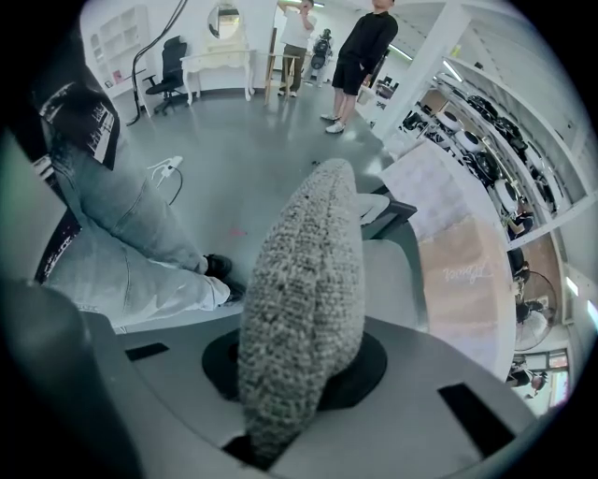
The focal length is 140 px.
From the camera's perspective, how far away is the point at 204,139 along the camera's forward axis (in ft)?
3.68

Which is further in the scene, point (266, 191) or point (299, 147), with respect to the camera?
point (299, 147)

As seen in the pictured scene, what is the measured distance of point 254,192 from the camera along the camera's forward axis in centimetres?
99.1

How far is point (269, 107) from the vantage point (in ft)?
5.21

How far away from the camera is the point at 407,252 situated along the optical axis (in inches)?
44.24

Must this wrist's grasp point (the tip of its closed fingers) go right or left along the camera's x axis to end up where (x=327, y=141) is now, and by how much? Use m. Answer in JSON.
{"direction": "right", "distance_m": 0.344}

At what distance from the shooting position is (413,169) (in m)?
0.50

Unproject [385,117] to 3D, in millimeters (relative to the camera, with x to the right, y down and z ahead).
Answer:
(1311, -1807, 1554)

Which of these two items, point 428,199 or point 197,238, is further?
point 197,238

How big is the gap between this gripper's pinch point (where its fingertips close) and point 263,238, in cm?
79.9

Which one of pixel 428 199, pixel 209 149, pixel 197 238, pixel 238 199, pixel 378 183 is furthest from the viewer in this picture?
pixel 378 183

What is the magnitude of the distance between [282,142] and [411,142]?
213.5 centimetres

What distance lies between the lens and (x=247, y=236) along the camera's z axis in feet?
2.82

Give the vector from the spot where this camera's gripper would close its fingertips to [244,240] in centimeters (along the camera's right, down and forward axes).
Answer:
(-32.9, -2.9, 73.9)

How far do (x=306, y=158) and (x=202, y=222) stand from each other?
105.4 centimetres

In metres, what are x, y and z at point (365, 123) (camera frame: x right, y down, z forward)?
(1.242, -2.108, 2.053)

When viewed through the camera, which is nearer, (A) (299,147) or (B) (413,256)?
(B) (413,256)

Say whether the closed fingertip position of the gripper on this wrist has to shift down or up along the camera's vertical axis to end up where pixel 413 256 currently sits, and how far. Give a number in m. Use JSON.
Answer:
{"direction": "down", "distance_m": 0.134}

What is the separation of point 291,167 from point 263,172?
0.26m

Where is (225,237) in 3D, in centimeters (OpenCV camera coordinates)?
(-45.8, 0.1, 83.2)

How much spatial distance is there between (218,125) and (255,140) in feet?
1.91

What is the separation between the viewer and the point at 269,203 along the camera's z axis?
3.206 ft

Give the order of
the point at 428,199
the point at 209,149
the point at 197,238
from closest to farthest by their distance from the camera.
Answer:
the point at 428,199 < the point at 197,238 < the point at 209,149

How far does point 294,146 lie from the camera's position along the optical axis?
1.29 m

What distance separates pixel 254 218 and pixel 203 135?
1228 millimetres

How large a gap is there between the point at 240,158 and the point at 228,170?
177 millimetres

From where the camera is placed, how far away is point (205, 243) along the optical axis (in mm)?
791
